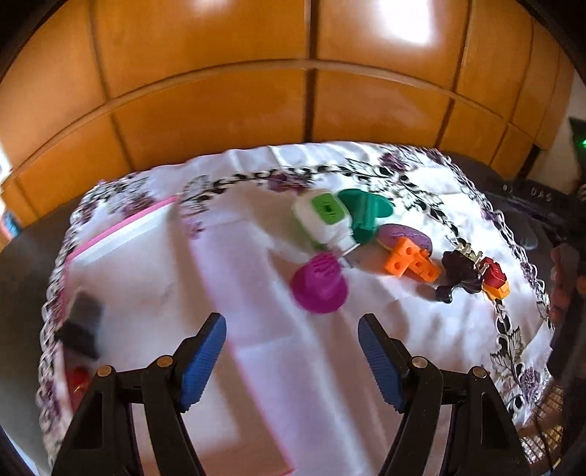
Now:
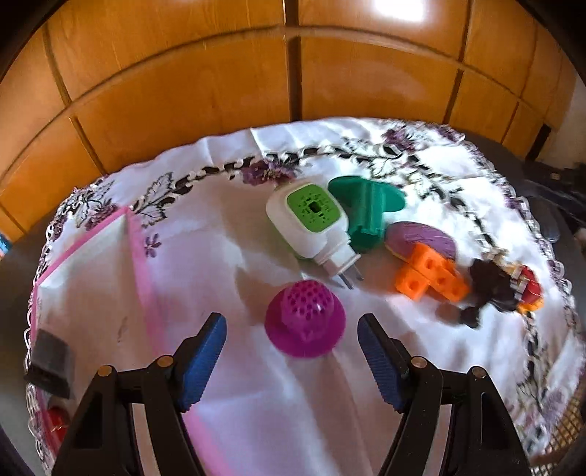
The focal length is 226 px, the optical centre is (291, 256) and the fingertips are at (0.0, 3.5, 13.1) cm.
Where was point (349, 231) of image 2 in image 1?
[352, 227]
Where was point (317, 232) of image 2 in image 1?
[330, 225]
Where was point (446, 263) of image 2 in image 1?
[422, 252]
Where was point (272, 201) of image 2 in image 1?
[298, 202]
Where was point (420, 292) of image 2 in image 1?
[401, 270]
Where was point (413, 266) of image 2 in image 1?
[396, 252]
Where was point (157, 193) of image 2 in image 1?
[194, 191]
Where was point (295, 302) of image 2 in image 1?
[313, 273]
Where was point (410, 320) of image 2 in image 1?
[395, 292]
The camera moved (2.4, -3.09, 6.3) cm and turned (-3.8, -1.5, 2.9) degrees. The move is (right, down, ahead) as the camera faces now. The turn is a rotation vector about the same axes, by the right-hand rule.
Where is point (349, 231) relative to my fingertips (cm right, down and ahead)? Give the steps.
In image 1: (352, 227)
Lens distortion: small
Without the rotation = (352, 227) rotated by (3.8, 1.5, -2.9) degrees = (357, 208)
Shift in y = 208 − 231 = -23 px
Pixels from centre = 208 − 256 = -48 px
Depth = (focal length × move down − pixels from centre × move ahead) / shift = (226 × (-3.09) − (-48) × 6.3) / (-23) = (-698.34 − (-302.4)) / (-23) = -395.94 / (-23) = 17.2 cm
Right of the camera ≈ 4.6 cm
Down from the camera ≈ -1.9 cm
Offset = (right, down, depth) − fingertips = (4.6, -1.9, 17.2) − (0.0, 3.5, 13.1) = (4.6, -5.4, 4.1) cm
Would closing now pinch that exact spot? no
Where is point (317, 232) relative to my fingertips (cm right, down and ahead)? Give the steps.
In image 1: (330, 225)
Lens distortion: small
Without the rotation = (330, 225) rotated by (3.8, 1.5, -2.9) degrees = (335, 207)
Shift in y = 207 − 232 = -25 px
Pixels from centre = 207 − 256 = -49 px
Depth = (focal length × move down − pixels from centre × move ahead) / shift = (226 × (-3.09) − (-49) × 6.3) / (-25) = (-698.34 − (-308.7)) / (-25) = -389.64 / (-25) = 15.6 cm
Right of the camera = (x − centre x) × depth / focal length = (317 − 291) × 15.6 / 226 = 1.8 cm
Down from the camera = (y − centre y) × depth / focal length = (232 − 256) × 15.6 / 226 = -1.7 cm
Offset = (right, down, depth) − fingertips = (1.8, -1.7, 15.6) − (0.0, 3.5, 13.1) = (1.8, -5.2, 2.5) cm
Would closing now pinch that exact spot? no
